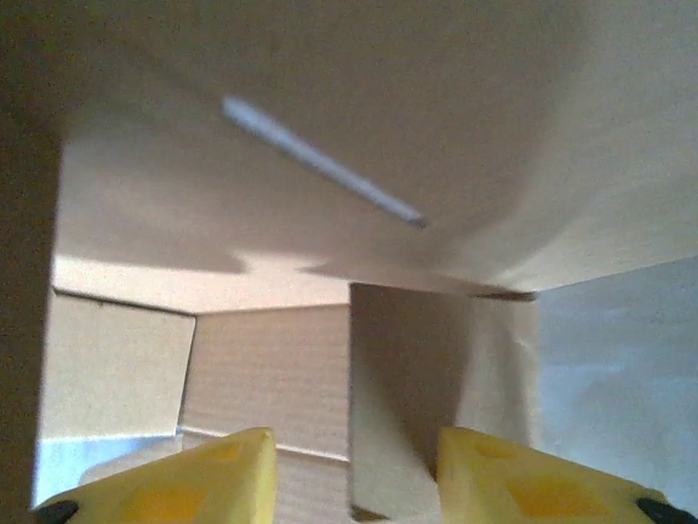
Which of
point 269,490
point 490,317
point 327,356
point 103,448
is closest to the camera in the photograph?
point 269,490

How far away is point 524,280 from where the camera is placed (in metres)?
0.115

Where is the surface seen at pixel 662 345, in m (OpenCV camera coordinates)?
(0.068, 0.018, 0.101)

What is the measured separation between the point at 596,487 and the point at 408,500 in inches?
1.50

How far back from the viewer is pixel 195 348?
0.669ft

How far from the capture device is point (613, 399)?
104 millimetres

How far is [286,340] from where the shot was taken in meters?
0.170

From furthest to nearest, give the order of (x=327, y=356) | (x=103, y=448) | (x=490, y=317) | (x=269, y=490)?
1. (x=103, y=448)
2. (x=327, y=356)
3. (x=490, y=317)
4. (x=269, y=490)

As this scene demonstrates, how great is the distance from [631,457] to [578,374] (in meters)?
0.020

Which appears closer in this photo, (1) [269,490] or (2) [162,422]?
(1) [269,490]

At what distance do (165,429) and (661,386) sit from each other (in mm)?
186

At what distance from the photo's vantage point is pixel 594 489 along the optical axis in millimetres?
66

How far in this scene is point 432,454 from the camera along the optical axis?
0.098m

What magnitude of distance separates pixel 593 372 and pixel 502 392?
21 millimetres

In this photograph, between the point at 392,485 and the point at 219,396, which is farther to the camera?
the point at 219,396

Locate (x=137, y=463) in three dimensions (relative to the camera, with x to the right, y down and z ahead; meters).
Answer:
(-0.097, 0.093, 0.217)

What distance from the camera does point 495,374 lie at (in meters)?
0.114

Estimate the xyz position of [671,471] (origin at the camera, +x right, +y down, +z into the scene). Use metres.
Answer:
(0.067, 0.043, 0.096)

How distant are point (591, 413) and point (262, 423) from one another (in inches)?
4.36

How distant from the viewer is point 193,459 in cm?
7.6

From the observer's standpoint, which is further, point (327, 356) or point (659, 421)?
point (327, 356)

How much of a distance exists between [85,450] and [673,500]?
0.861 ft

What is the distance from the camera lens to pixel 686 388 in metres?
0.097
